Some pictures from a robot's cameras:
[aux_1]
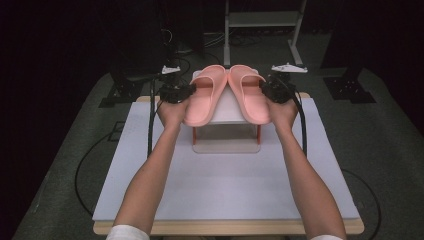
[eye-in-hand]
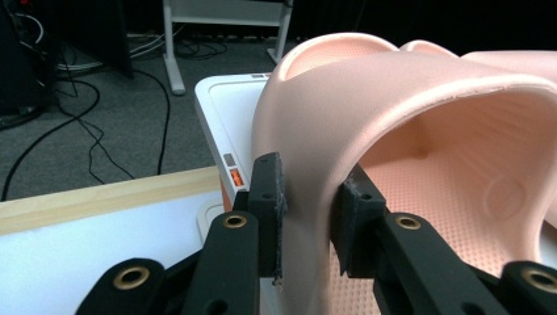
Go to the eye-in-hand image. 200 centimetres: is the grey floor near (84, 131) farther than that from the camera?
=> no
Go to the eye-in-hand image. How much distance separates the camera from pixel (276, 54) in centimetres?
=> 203.5
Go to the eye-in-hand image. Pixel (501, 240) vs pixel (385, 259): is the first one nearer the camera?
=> no
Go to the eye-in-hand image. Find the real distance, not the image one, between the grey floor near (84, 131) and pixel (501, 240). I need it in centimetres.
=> 150.3
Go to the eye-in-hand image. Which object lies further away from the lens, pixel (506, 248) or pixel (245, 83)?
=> pixel (245, 83)
